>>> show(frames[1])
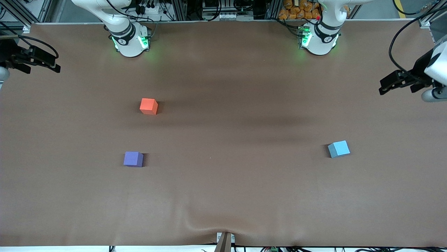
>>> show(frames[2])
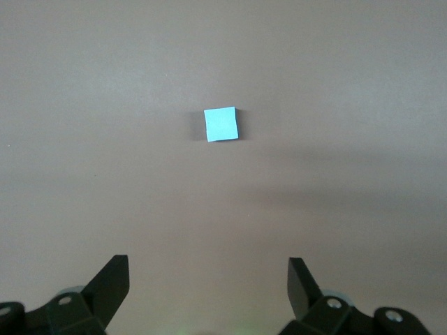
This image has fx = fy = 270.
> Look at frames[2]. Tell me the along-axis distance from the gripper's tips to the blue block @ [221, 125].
14.2in
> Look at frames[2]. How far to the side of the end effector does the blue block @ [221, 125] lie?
Right by 0.1in
